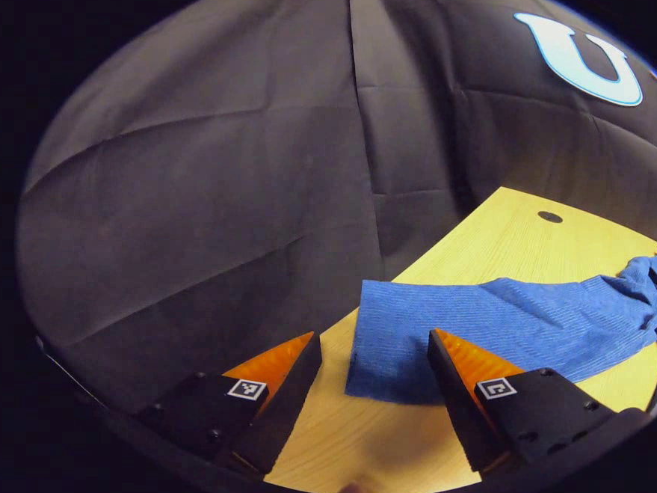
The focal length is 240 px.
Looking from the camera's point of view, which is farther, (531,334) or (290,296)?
(290,296)

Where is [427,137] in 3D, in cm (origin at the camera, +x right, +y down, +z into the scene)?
(26.9, -36.3, 58.0)

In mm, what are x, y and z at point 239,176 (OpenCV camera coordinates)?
(-195, -165, 468)

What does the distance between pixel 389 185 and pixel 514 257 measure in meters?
0.494

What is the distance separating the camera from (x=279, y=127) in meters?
0.472

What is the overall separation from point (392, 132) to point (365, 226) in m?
0.326

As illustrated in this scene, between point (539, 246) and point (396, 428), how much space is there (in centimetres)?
33.3

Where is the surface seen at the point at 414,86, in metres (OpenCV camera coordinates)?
(0.210, -0.514, 0.495)

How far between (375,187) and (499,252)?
0.481 m

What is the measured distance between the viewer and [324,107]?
1.657ft

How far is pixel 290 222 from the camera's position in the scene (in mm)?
568

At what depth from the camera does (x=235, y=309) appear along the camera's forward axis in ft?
1.785

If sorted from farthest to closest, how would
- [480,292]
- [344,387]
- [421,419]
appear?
[480,292] > [344,387] > [421,419]

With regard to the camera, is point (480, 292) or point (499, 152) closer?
point (480, 292)

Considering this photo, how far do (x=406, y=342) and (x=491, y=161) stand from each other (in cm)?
61.8

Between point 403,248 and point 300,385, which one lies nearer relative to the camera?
point 300,385

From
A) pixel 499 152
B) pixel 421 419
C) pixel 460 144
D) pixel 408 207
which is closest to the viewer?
pixel 421 419

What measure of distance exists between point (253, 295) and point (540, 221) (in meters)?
0.658

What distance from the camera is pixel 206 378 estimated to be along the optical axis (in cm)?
7.9

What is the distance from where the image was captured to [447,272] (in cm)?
23.4

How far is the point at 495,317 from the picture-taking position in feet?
0.530

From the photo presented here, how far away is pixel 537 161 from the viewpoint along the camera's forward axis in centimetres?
38.3

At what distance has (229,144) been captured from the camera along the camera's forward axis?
430mm
